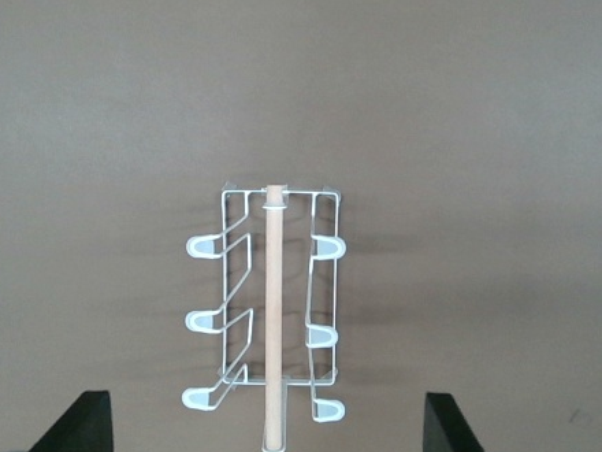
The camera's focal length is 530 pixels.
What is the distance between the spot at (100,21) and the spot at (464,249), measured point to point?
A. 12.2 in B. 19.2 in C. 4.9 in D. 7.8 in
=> B. 19.2 in
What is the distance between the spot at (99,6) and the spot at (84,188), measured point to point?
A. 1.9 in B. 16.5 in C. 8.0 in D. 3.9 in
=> C. 8.0 in
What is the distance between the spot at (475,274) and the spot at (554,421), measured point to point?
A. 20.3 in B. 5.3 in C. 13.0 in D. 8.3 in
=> D. 8.3 in
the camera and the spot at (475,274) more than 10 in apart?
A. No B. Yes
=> B. Yes
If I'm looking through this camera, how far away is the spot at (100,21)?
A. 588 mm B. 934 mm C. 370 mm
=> A. 588 mm
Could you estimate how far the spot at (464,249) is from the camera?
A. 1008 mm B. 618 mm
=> B. 618 mm
